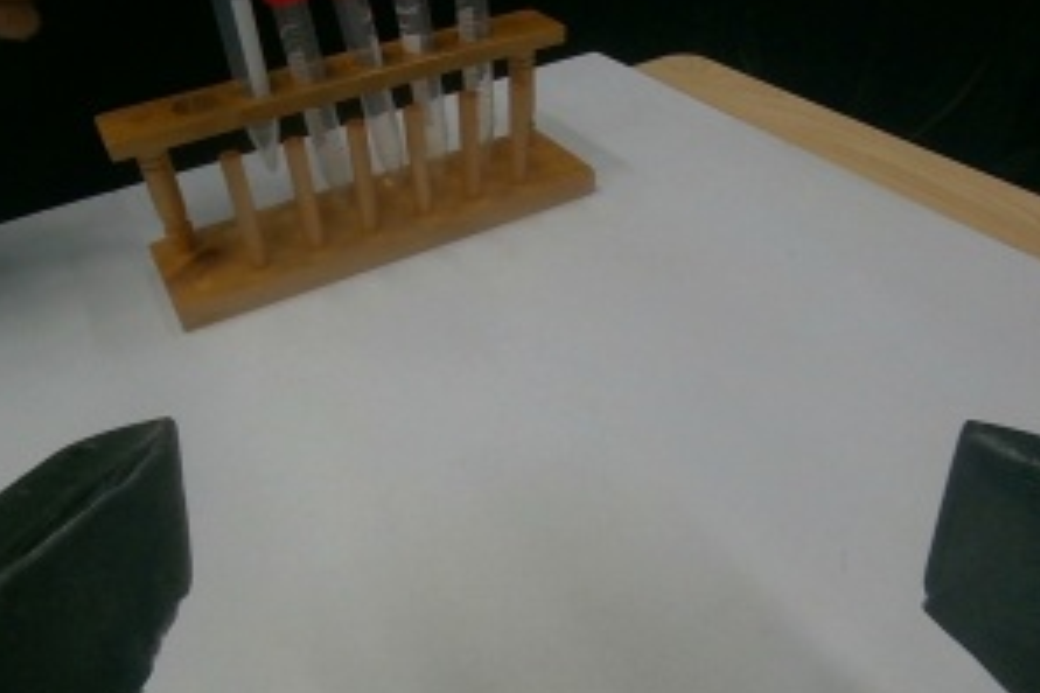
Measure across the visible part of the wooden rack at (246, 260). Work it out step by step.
True span ≈ 20.0 cm
Edge pixels: (161, 217), (531, 125)
Span in the image = √((531 - 161)² + (217 - 125)²) = 381 px
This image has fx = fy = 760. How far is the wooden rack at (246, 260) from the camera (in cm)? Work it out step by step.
Distance = focal length × true span / span in the image = 760 × 20.0 / 381 = 39.9 cm
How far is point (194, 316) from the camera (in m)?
0.366
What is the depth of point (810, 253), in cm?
38.6
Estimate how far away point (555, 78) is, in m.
0.564
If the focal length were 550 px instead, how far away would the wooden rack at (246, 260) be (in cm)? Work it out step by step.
Distance = focal length × true span / span in the image = 550 × 20.0 / 381 = 28.9 cm
